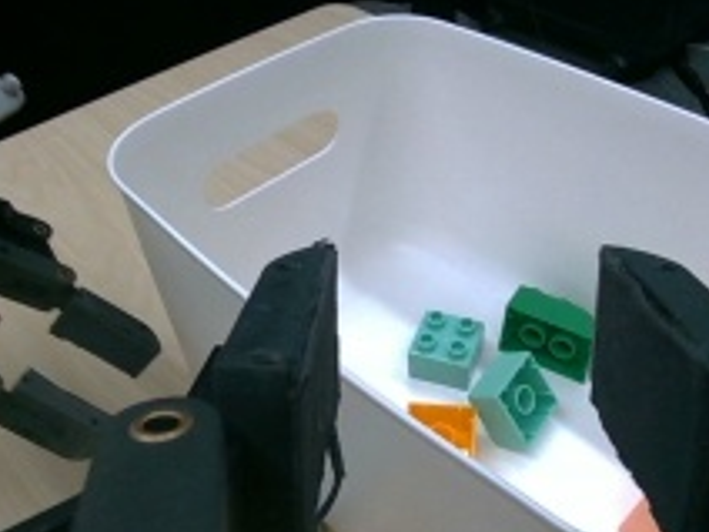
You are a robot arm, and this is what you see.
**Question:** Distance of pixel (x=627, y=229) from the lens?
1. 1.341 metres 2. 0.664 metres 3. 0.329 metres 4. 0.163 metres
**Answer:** 3. 0.329 metres

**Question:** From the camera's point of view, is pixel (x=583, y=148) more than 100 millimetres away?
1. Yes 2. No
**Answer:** 1. Yes

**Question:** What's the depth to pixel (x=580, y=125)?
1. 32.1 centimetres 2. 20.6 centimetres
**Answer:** 1. 32.1 centimetres

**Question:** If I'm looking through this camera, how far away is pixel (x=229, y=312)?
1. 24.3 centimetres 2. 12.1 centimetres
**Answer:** 1. 24.3 centimetres

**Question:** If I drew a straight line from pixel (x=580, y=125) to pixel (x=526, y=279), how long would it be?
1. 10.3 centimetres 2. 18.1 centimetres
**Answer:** 1. 10.3 centimetres

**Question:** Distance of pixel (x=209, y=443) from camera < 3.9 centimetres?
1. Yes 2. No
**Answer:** 2. No

